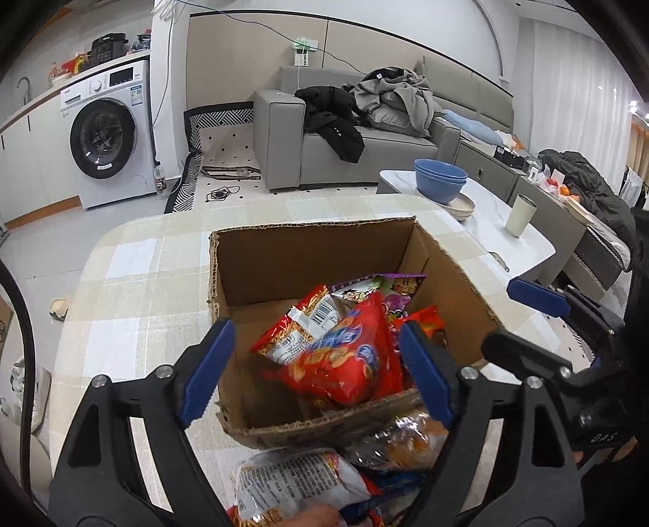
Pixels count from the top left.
Is the cup at pixel (520,215) more remote from the camera than the open cardboard box at pixel (316,260)?
yes
Depth difference? the point at (385,102) vs. the point at (140,384).
1.76 m
The point at (153,127) or the point at (448,87), farther from camera?
the point at (448,87)
is the point at (172,266) further away than 0.67 m from cam
no
Straight-line distance, the cup at pixel (520,215) to the open cardboard box at pixel (316,260)?
1.01 m
Looking at this photo, what's the depth of the point at (460,153)?
1.63 m
distance the point at (460,153) and the point at (153,127)
2.29 m
